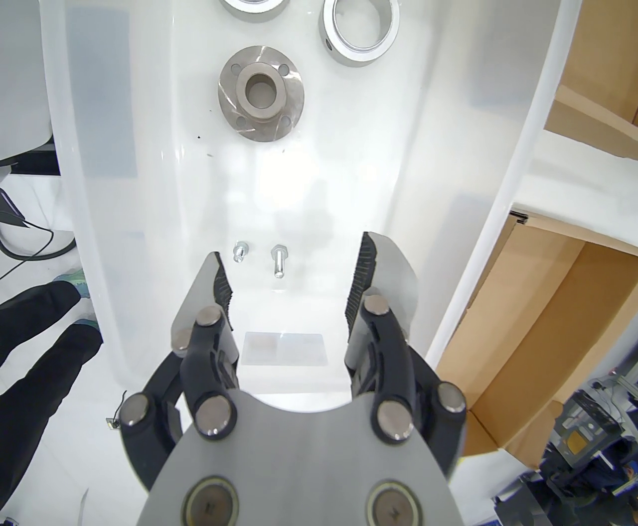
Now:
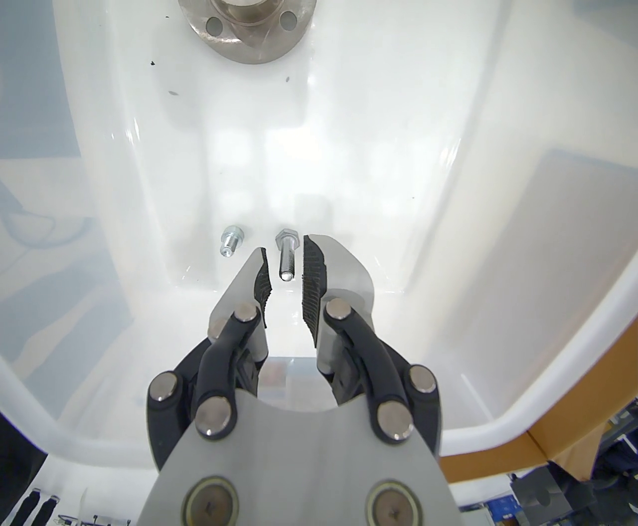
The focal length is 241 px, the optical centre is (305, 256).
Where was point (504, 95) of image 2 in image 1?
[423, 161]
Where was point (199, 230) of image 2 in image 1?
[216, 245]
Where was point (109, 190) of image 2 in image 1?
[156, 214]
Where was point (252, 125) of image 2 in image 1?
[260, 177]
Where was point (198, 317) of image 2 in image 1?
hidden
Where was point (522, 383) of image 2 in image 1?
[428, 341]
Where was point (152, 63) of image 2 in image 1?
[199, 137]
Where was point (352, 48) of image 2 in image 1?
[324, 133]
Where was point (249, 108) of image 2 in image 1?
[258, 167]
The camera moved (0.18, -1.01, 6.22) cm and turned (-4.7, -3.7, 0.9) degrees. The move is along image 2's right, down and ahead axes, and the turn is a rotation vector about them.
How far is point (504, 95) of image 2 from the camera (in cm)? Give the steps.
Match in image 1: (423, 161)
Lens distortion: too large to triangulate
Depth by eye ≈ 11.5 cm
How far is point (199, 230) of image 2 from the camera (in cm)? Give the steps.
Match in image 1: (216, 245)
Lens distortion: small
Corrected for the turn = (216, 245) rotated by (4.7, 3.7, -0.9) degrees = (232, 227)
Shift in x = 232 - 199 = 33 px
Pixels from centre = 232 - 305 = -73 px
Depth = (focal length × move right - pixels from centre × move ahead) / shift = (241 × 0.18 - (-73) × 6.22) / 33 = (43.38 - (-454.06)) / 33 = 497.44 / 33 = 15.1 cm
